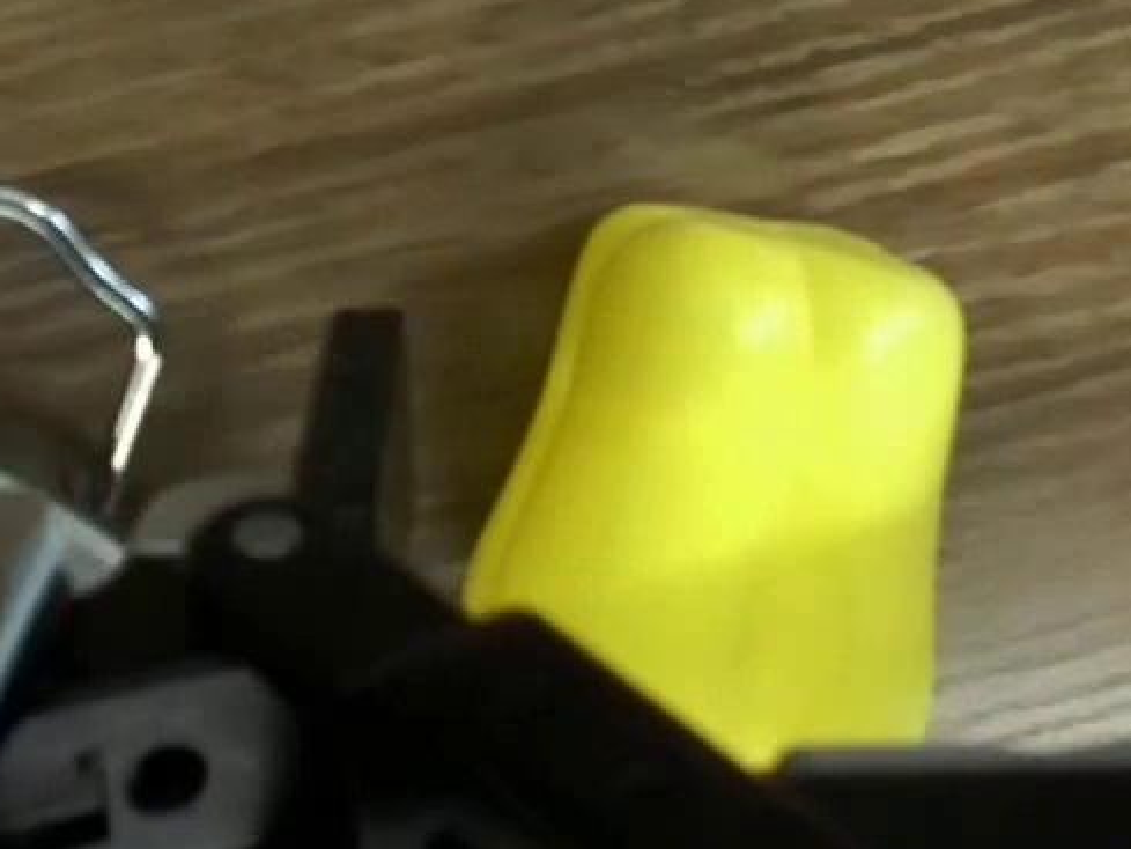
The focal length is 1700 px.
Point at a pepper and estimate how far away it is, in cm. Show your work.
Pixel: (766, 440)
Endpoints: (536, 406), (937, 550)
Size in pixels = √((937 − 536)² + (550 − 406)²) = 426 px
Actual size ≈ 4.2 cm
Distance from the camera = focal length × actual size / size in pixels = 1700 × 4.2 / 426 = 16.8 cm
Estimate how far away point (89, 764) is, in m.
0.111
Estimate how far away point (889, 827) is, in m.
0.085
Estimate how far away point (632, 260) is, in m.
0.167
